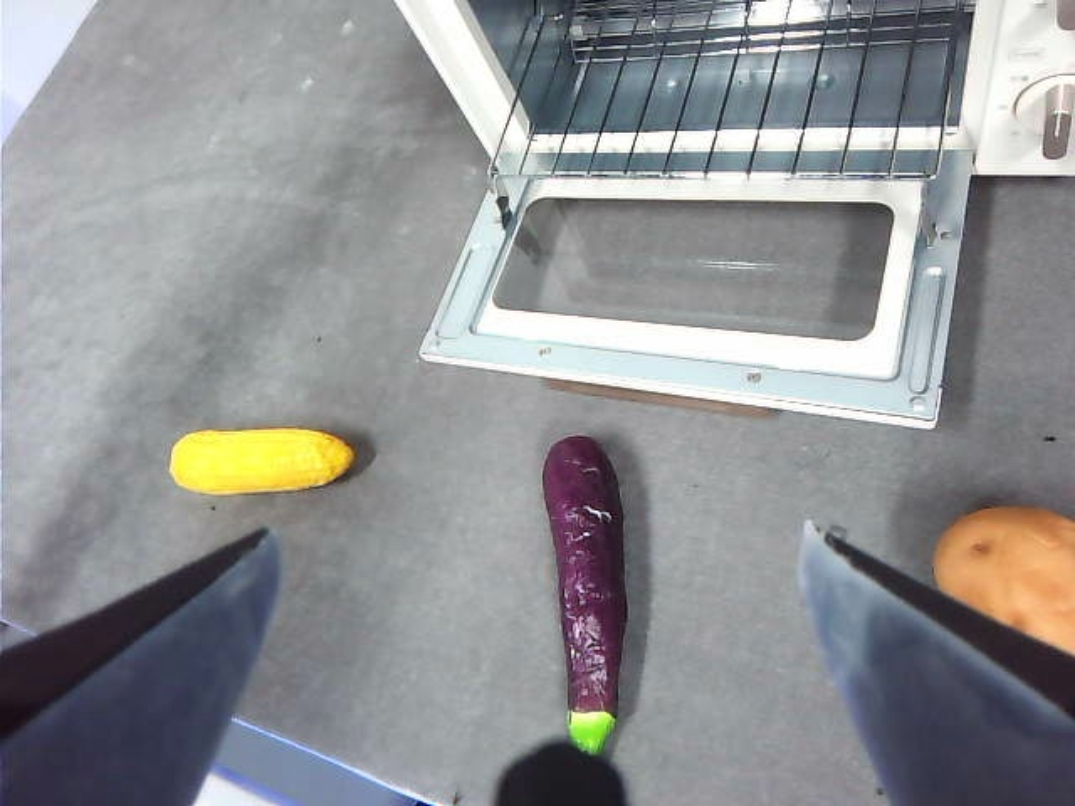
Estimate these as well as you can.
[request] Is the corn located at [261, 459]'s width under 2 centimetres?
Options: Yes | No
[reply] No
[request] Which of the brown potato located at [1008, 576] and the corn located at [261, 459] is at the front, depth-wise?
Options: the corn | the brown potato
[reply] the brown potato
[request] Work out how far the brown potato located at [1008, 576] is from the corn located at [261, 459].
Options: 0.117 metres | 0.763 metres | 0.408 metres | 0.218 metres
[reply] 0.408 metres
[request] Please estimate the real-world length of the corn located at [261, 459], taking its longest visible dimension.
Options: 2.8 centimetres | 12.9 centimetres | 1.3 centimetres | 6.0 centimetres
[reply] 12.9 centimetres
